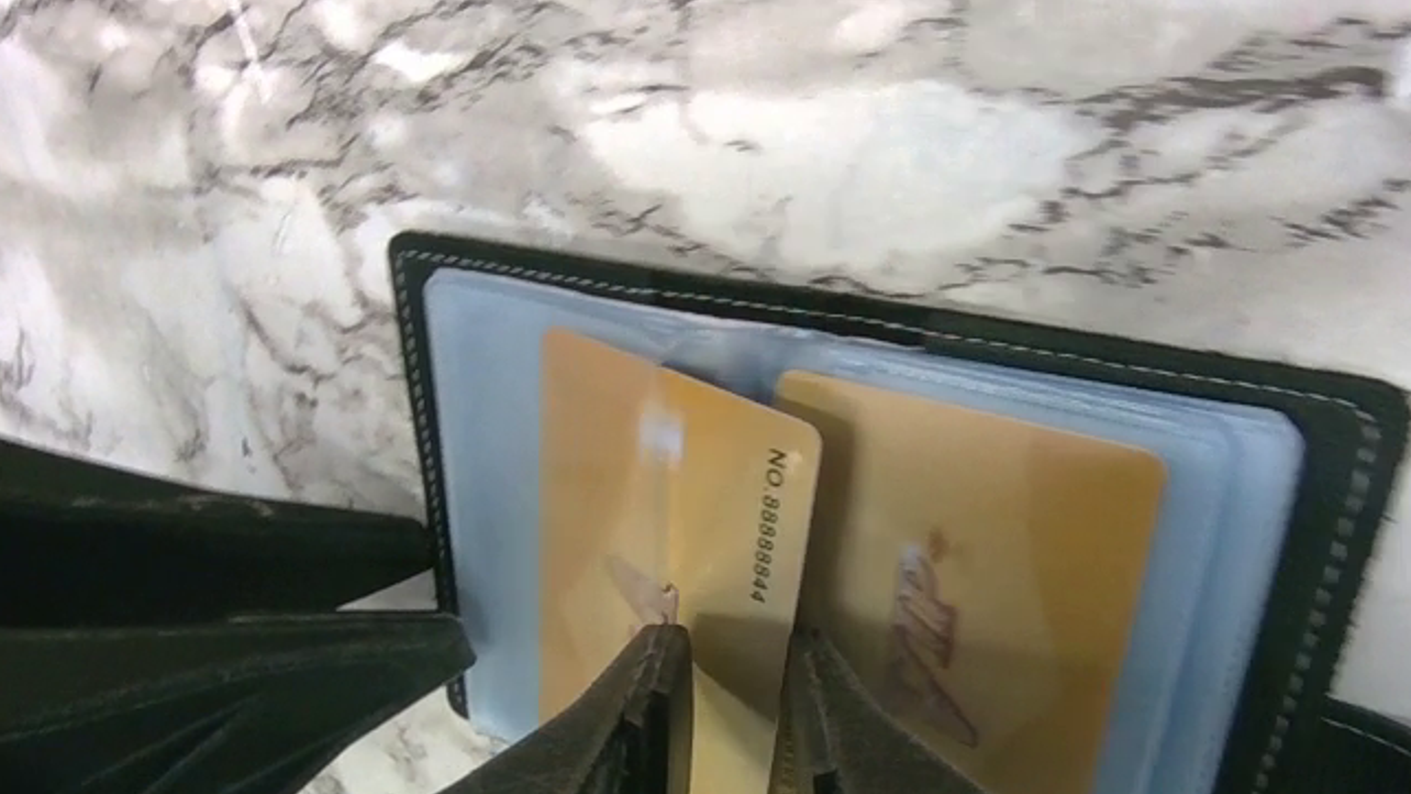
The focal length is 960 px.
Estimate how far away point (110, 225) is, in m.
0.222
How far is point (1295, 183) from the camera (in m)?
0.105
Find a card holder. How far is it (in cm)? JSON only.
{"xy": [1275, 436], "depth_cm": 11.1}
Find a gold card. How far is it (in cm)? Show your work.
Pixel: (983, 520)
Edge pixels: (810, 563), (1129, 637)
Size in the image = √((1129 − 810)² + (637 − 563)²) = 327 px
Real size ≈ 4.5 cm
Depth = focal length × real size / size in the image = 960 × 4.5 / 327 = 13.2 cm
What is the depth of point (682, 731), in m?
0.150
